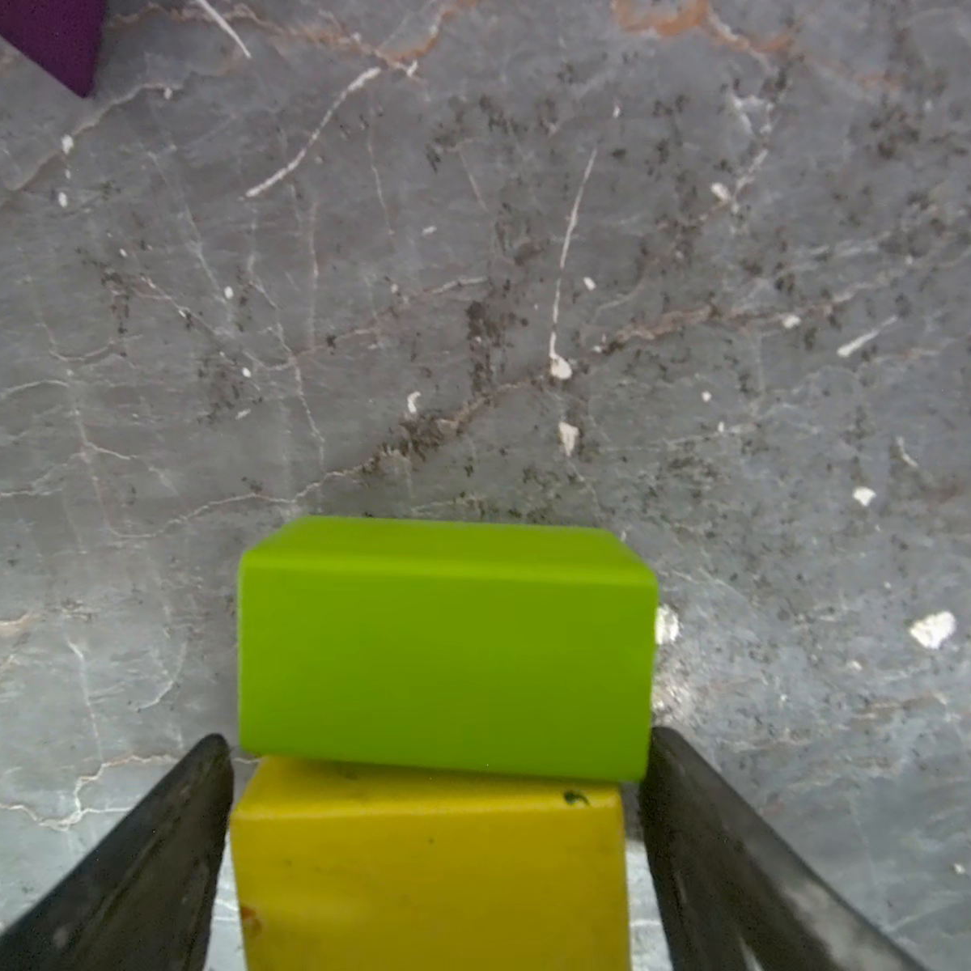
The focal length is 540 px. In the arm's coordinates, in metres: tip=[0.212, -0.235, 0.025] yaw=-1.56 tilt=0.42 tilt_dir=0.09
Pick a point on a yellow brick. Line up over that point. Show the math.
Yellow brick: pixel (430, 866)
Spot straight below the gripper: (435, 770)
Offset right in the image ≈ 0.000 m
Offset up in the image ≈ 0.000 m
Image right, in the arm's axes = (cos(yaw), sin(yaw)) = (cos(-1.56), sin(-1.56)) = (0.011, -1.000)
Image up, in the arm's axes = (-sin(yaw), cos(yaw)) = (1.000, 0.011)
Move = offset right × image right + offset up × image up = 0.000 × (0.011, -1.000) + 0.000 × (1.000, 0.011) = (0.000, 0.000) m
Target = tip + move = (0.212, -0.235) + (0.000, 0.000) = (0.212, -0.235) m
Distance to move = √(0.000² + 0.000²) = 0.000 m
Lined up to begin with (within 0.02 m)? 0.000 < 0.02, so yes
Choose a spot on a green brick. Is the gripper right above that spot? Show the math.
Green brick: pixel (446, 647)
Spot straight below the gripper: (435, 770)
Offset right in the image ≈ 0.002 m
Offset up in the image ≈ 0.028 m
Image right, in the arm's axes = (cos(yaw), sin(yaw)) = (cos(-1.56), sin(-1.56)) = (0.011, -1.000)
Image up, in the arm's axes = (-sin(yaw), cos(yaw)) = (1.000, 0.011)
Move = offset right × image right + offset up × image up = 0.002 × (0.011, -1.000) + 0.028 × (1.000, 0.011) = (0.028, -0.002) m
Target = tip + move = (0.212, -0.235) + (0.028, -0.002) = (0.240, -0.237) m
Distance to move = √(0.028² + (-0.002)²) = 0.028 m
Lined up (within 0.02 m)? 0.028 ≥ 0.02, so no
